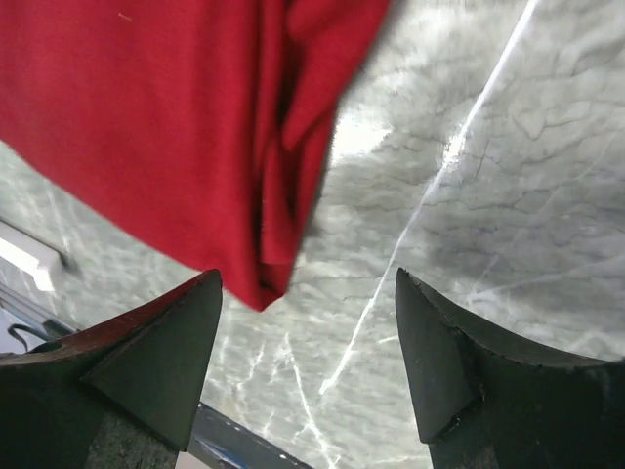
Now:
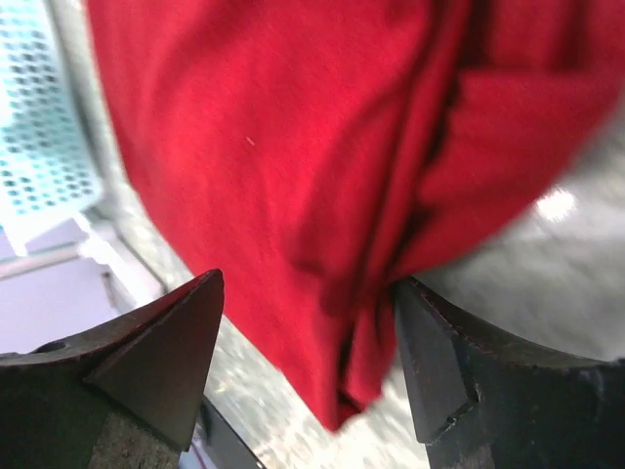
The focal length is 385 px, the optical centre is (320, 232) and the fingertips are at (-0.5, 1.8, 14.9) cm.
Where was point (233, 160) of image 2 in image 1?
[111, 44]
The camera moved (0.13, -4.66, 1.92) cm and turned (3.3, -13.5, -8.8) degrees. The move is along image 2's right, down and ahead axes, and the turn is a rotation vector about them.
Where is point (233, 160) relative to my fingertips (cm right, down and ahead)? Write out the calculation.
Same point in image 1: (111, 44)
Lens distortion: small
Without the rotation = (111, 44) rotated by (-3.3, 13.5, 8.8) degrees = (246, 65)
Shift in y = 65 - 160 = -95 px
Pixels from centre = 65 - 232 = -167 px
Depth = (focal length * move down - pixels from centre * move ahead) / shift = (385 * (-4.66) - (-167) * 1.92) / (-95) = (-1794.1 - (-320.64)) / (-95) = -1473.46 / (-95) = 15.5 cm
Right of the camera = (x - centre x) * depth / focal length = (233 - 320) * 15.5 / 385 = -3.5 cm
Down from the camera = (y - centre y) * depth / focal length = (160 - 232) * 15.5 / 385 = -2.9 cm
From the fingertips = (right, down, depth) - fingertips = (-3.5, -2.9, 15.5) - (-0.5, 1.8, 14.9) = (-3.0, -4.7, 0.6) cm
If I closed now, would that point be between the fingertips? no
